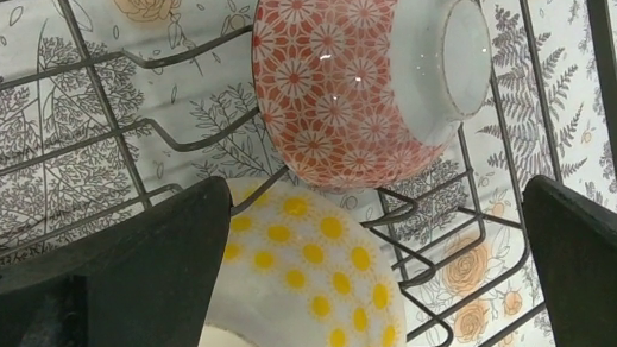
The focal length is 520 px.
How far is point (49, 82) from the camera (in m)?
0.218
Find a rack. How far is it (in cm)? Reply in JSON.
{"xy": [416, 267], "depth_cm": 32.4}
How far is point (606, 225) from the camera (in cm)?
9.9
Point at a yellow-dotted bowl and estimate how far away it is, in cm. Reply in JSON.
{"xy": [304, 321], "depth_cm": 16.6}
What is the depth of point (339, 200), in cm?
29.1
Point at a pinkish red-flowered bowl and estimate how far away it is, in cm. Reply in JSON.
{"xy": [371, 58], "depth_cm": 17.8}
